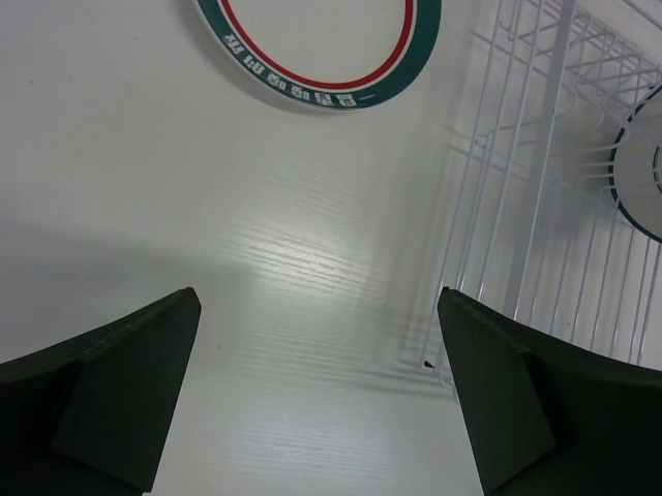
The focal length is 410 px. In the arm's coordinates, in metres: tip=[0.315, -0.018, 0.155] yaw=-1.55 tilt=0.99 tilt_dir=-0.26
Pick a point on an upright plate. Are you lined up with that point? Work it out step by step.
Upright plate: pixel (641, 176)
Spot straight below the gripper: (243, 286)
Gap right in the picture ≈ 0.379 m
Gap up in the picture ≈ 0.103 m
Picture right, in the arm's axes = (cos(yaw), sin(yaw)) = (cos(-1.55), sin(-1.55)) = (0.021, -1.000)
Picture up, in the arm's axes = (-sin(yaw), cos(yaw)) = (1.000, 0.021)
Move = gap right * picture right + gap up * picture up = 0.379 * (0.021, -1.000) + 0.103 * (1.000, 0.021) = (0.111, -0.377) m
Target = tip + move = (0.315, -0.018) + (0.111, -0.377) = (0.426, -0.395) m
Distance to move = sqrt(0.111^2 + (-0.377)^2) = 0.393 m
Lined up (within 0.02 m)? 0.393 >= 0.02, so no
